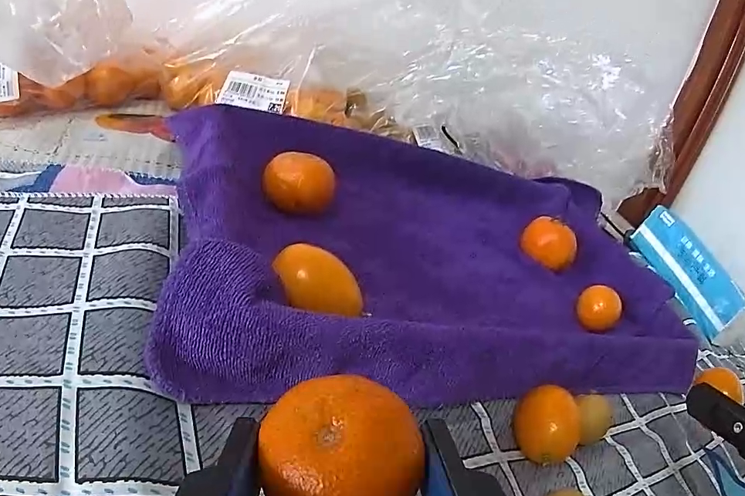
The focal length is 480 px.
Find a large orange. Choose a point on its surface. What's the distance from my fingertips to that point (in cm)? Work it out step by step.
Where the fingertips would meet: pixel (338, 435), depth ≈ 13.1 cm
Large orange: pixel (340, 448), depth ≈ 9.9 cm
Ahead = object depth − fingertip depth = 9.9 − 13.1 = -3.2 cm
Right of the fingertips ≈ 0.1 cm
Down from the fingertips ≈ -0.5 cm
Distance = √(ahead² + right² + down²) = √((-3.2)² + 0.1² + (-0.5)²) = 3.2 cm
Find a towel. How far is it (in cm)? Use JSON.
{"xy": [426, 274], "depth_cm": 27.3}
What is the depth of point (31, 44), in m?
0.212
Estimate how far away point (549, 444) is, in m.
0.183
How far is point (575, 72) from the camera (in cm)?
32.1
